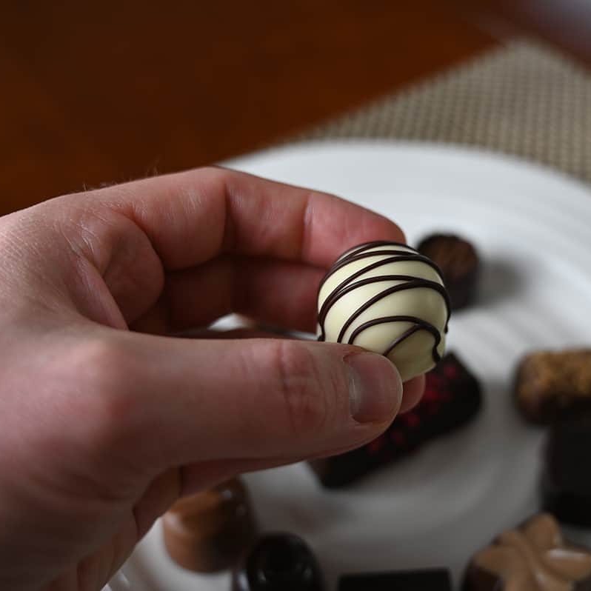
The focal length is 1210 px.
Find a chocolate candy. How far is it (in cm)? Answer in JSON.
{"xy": [412, 426], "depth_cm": 27.5}
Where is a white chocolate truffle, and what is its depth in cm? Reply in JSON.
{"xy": [386, 306], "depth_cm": 22.4}
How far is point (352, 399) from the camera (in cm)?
21.2
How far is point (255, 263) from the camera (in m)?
0.272
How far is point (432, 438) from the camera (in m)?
0.281
